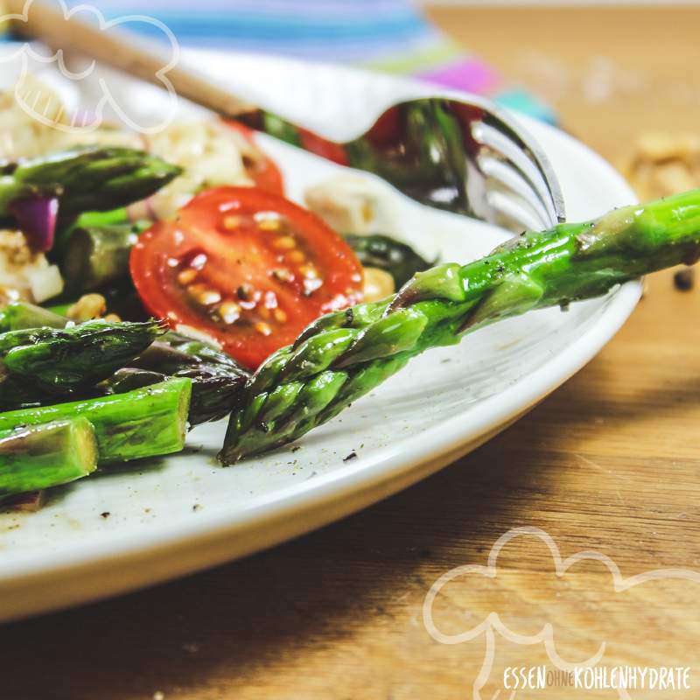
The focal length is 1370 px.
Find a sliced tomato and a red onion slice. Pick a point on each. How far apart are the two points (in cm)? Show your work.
Sliced tomato: pixel (244, 269), depth ≈ 19.9 cm
Red onion slice: pixel (37, 220), depth ≈ 21.2 cm
Gap across the image ≈ 3.4 cm
Depth gap = 21.2 - 19.9 = 1.3 cm
Straight-line distance = √(gap across the image² + depth gap²) = √(3.4² + 1.3²) = 3.6 cm
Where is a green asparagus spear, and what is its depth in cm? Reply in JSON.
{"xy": [192, 365], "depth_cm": 18.0}
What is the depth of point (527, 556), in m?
0.169
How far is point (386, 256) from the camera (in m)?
0.223
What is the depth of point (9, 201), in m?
0.211
